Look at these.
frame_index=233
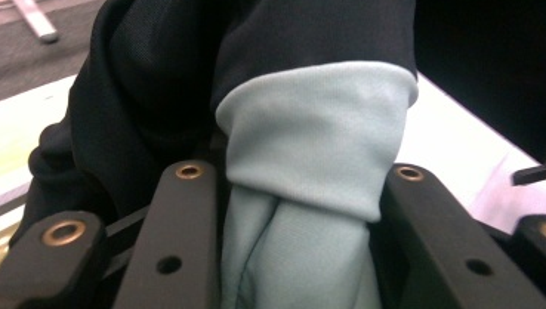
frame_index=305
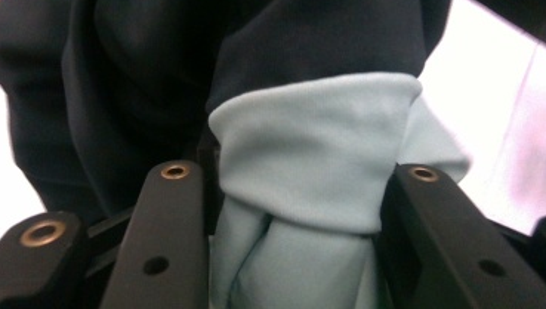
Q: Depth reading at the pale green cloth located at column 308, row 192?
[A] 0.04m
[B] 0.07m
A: [B]
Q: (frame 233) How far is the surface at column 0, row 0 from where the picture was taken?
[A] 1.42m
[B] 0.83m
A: [A]
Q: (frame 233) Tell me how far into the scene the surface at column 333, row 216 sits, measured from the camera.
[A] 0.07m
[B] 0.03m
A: [A]
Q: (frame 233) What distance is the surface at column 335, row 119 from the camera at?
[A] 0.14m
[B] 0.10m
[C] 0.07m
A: [C]
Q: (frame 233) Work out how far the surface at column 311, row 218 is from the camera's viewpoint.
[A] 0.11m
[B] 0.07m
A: [B]
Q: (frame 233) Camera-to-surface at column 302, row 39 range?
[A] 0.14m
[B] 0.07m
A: [B]
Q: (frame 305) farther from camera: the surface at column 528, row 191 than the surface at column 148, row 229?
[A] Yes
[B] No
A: [A]
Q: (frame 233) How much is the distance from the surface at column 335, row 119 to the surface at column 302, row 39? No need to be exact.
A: 0.02m
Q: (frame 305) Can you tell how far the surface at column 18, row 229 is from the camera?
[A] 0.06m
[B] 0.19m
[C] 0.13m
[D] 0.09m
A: [A]
